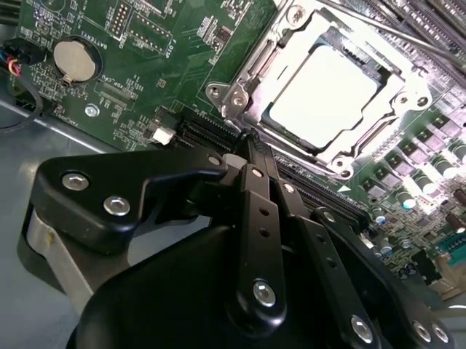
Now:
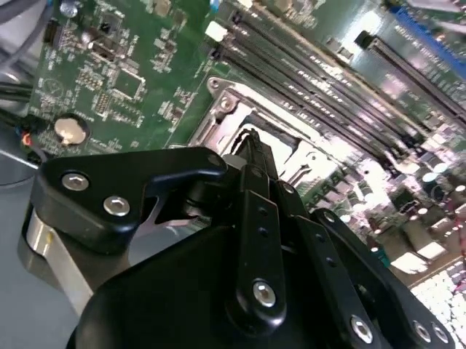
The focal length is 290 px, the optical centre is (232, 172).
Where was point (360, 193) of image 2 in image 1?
[450, 155]
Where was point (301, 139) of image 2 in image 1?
[392, 72]
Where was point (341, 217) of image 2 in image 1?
[424, 188]
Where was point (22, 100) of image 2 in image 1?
[9, 23]
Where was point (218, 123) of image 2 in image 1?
[280, 47]
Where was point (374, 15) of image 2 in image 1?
out of view
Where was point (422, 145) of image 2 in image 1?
out of view
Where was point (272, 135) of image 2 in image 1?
[354, 65]
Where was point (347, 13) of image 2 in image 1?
out of view
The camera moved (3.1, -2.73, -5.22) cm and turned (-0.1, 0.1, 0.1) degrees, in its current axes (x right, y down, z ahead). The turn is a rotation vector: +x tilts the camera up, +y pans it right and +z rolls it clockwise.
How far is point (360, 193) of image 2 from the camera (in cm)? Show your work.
Same point in image 1: (450, 155)
Lens distortion: small
With the camera's turn undone = (450, 155) rotated by (0.1, -0.1, -0.1) degrees = (449, 154)
Parallax in x = 449 - 360 = 89 px
Pixels from centre = 449 - 232 = 217 px
Depth = (focal length * move right - pixels from centre * move ahead) / parallax = (290 * 3.1 - 217 * (-5.22)) / 89 = (899 - (-1132.74)) / 89 = 2031.74 / 89 = 22.8 cm
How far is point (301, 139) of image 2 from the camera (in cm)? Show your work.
Same point in image 1: (392, 72)
Lens distortion: small
With the camera's turn undone = (392, 72) rotated by (0.1, -0.1, -0.1) degrees = (391, 71)
Parallax in x = 391 - 301 = 90 px
Pixels from centre = 391 - 232 = 159 px
Depth = (focal length * move right - pixels from centre * move ahead) / parallax = (290 * 3.1 - 159 * (-5.22)) / 90 = (899 - (-829.98)) / 90 = 1728.98 / 90 = 19.2 cm
